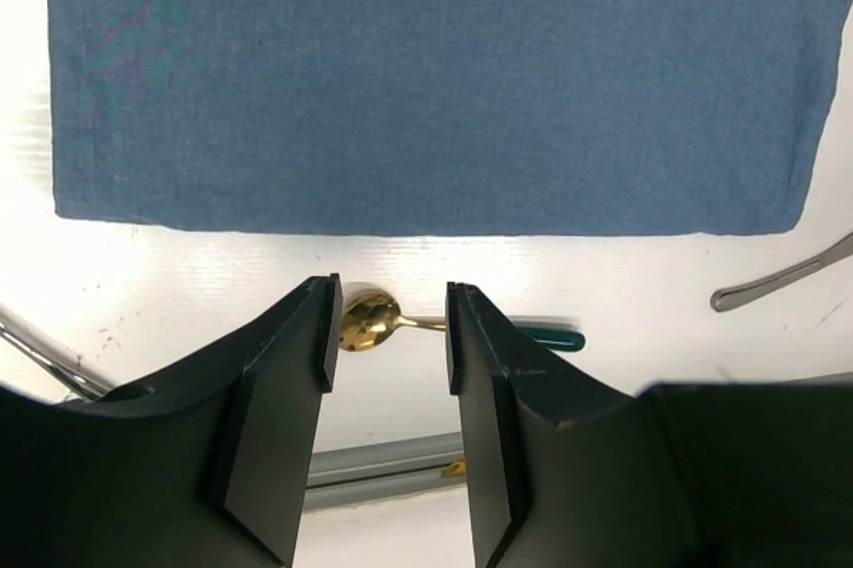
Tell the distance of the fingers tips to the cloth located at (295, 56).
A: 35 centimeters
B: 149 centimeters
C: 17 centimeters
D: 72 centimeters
C
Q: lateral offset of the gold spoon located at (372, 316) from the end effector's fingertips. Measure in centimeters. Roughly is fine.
2 centimeters to the left
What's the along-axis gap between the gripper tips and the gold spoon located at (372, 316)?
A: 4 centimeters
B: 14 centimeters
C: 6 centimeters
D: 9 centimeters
D
